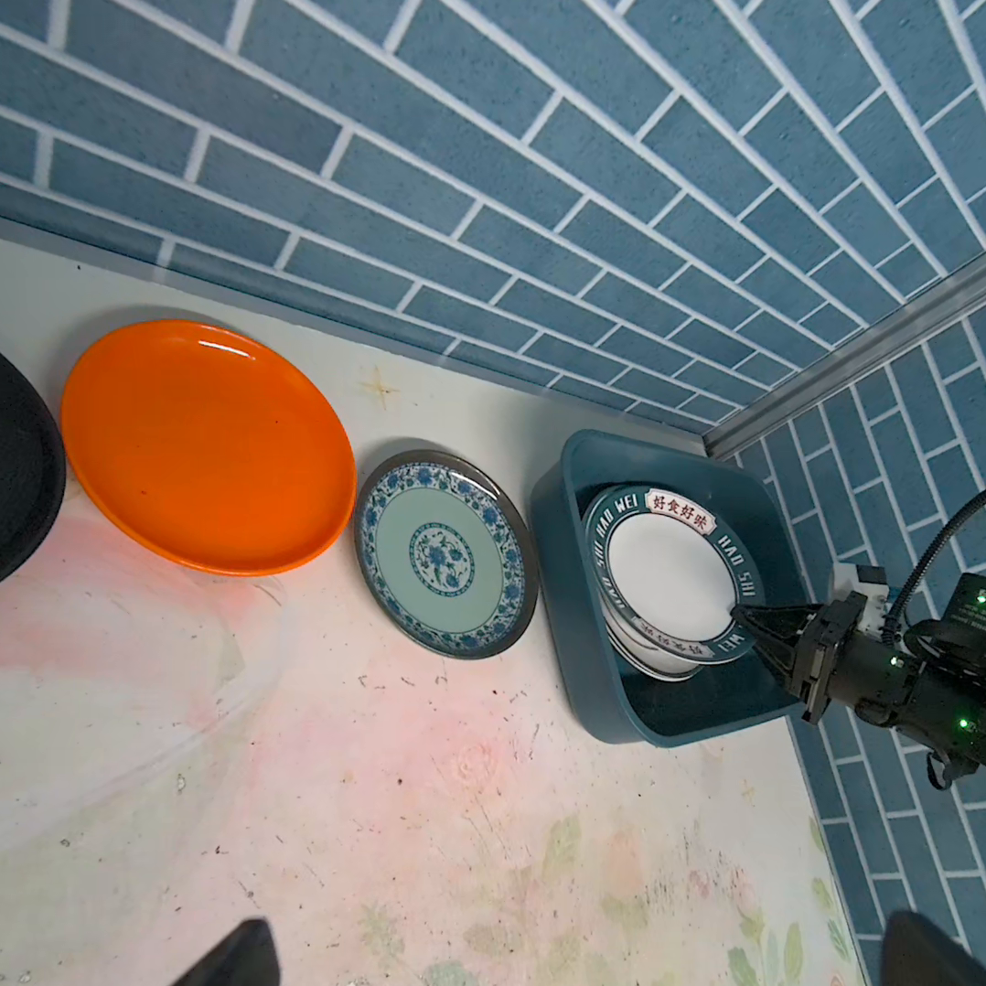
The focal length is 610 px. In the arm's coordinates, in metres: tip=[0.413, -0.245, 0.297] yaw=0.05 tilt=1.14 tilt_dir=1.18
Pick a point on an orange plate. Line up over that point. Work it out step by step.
Orange plate: pixel (207, 442)
Where the gripper would land: (144, 951)
Error right in the picture ≈ -0.040 m (measured in the arm's xy plane; from this camera angle, the point appears right of the landing spot)
Error up in the picture ≈ 0.245 m
Picture right, in the arm's axes = (cos(yaw), sin(yaw)) = (cos(0.05), sin(0.05)) = (0.999, 0.050)
Picture up, in the arm's axes = (-sin(yaw), cos(yaw)) = (-0.050, 0.999)
Move = error right × picture right + error up × picture up = -0.040 × (0.999, 0.050) + 0.245 × (-0.050, 0.999) = (-0.052, 0.243) m
Target = tip + move = (0.413, -0.245) + (-0.052, 0.243) = (0.361, -0.002) m
Distance to move = √((-0.052)² + 0.243²) = 0.249 m
Lined up before moving (within 0.02 m)? 0.249 ≥ 0.02, so no
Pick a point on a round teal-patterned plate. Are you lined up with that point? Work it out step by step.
Round teal-patterned plate: pixel (444, 549)
Where the gripper would land: (144, 951)
Error right in the picture ≈ 0.121 m
Error up in the picture ≈ 0.241 m
Picture right, in the arm's axes = (cos(yaw), sin(yaw)) = (cos(0.05), sin(0.05)) = (0.999, 0.050)
Picture up, in the arm's axes = (-sin(yaw), cos(yaw)) = (-0.050, 0.999)
Move = error right × picture right + error up × picture up = 0.121 × (0.999, 0.050) + 0.241 × (-0.050, 0.999) = (0.109, 0.247) m
Target = tip + move = (0.413, -0.245) + (0.109, 0.247) = (0.522, 0.002) m
Distance to move = √(0.109² + 0.247²) = 0.270 m
Lined up (within 0.02 m)? 0.270 ≥ 0.02, so no
